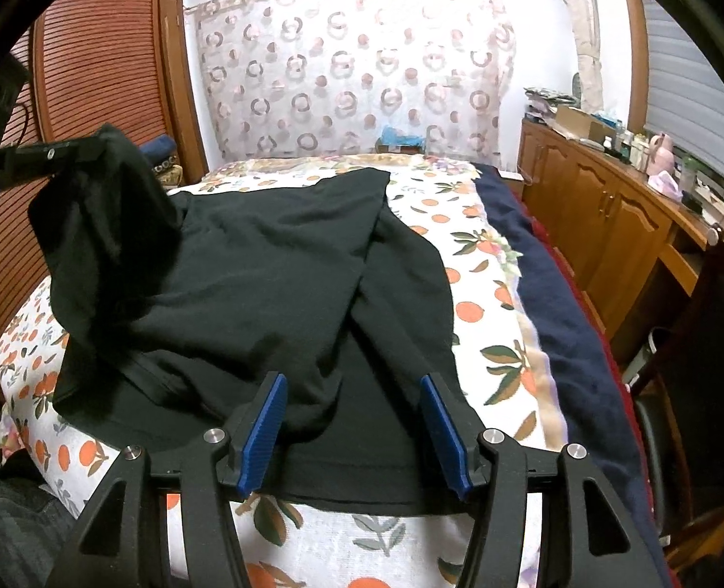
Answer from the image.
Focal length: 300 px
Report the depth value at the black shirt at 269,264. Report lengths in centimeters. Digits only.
22.1

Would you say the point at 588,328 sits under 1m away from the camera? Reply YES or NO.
YES

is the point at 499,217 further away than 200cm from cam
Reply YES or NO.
NO

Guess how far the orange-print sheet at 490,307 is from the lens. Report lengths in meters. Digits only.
0.210

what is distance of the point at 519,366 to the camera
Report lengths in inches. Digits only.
6.8

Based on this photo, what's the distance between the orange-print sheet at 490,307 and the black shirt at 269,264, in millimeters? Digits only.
167

